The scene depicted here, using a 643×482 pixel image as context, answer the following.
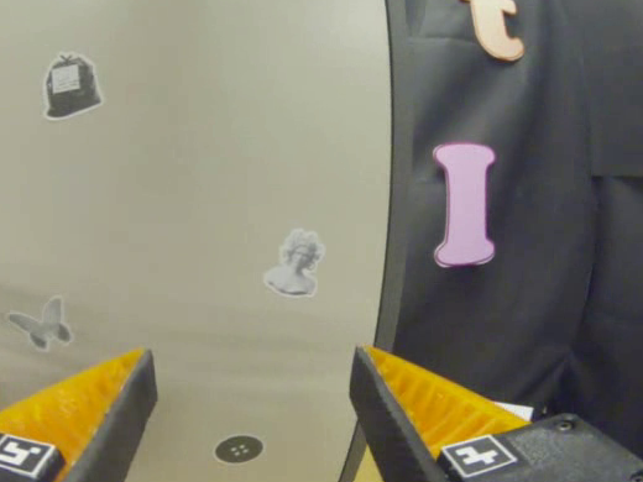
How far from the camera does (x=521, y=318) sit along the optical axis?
941 mm

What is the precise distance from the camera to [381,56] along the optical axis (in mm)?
284

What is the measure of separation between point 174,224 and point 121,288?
65mm

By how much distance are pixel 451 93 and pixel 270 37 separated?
74.5 centimetres

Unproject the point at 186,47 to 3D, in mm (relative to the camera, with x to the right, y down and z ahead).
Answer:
(-87, -154, 242)

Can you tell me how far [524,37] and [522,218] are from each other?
0.55 meters

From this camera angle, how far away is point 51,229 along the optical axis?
236 mm

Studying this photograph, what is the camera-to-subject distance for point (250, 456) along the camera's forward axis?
0.32 metres

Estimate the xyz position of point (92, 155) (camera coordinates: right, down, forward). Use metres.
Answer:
(-0.151, -0.067, 0.236)

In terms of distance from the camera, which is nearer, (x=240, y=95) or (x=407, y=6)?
(x=240, y=95)

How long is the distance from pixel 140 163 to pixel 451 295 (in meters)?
0.81

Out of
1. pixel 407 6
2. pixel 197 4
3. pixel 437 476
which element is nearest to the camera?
pixel 437 476

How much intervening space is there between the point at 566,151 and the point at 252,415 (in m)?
1.02

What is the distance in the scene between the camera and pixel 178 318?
273mm

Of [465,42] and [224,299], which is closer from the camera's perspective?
[224,299]

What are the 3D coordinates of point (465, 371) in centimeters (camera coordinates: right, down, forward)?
(37.8, 36.5, 93.7)

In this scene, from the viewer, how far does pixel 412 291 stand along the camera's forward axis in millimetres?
892

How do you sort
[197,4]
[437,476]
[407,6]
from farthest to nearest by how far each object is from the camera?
1. [407,6]
2. [197,4]
3. [437,476]

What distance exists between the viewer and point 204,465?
30.6cm

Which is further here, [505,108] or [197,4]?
[505,108]

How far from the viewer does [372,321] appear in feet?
1.05

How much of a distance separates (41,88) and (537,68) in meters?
1.11

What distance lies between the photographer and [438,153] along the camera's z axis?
878mm
